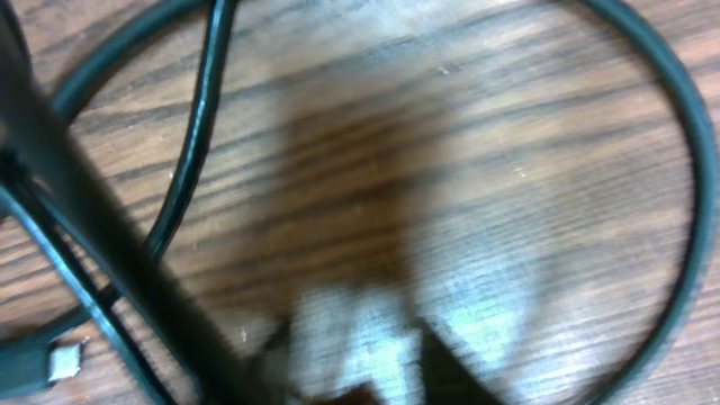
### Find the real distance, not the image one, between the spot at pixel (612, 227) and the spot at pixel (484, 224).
The straight-line distance between the spot at pixel (612, 227) and the spot at pixel (484, 224) is 3.3cm.

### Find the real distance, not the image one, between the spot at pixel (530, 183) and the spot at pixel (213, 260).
The straight-line distance between the spot at pixel (530, 183) and the spot at pixel (213, 260) is 8.3cm.

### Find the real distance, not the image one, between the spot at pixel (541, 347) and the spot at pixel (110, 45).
The straight-line distance between the spot at pixel (541, 347) and the spot at pixel (110, 45) is 13.3cm.

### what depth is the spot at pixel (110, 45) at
The range from the camera to the spot at pixel (110, 45) is 8.0cm.

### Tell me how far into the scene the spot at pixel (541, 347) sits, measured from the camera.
The camera sees the spot at pixel (541, 347) at a depth of 10.3cm.

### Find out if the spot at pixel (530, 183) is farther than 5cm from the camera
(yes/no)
yes

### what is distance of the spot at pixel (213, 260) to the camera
The depth of the spot at pixel (213, 260) is 9.5cm.

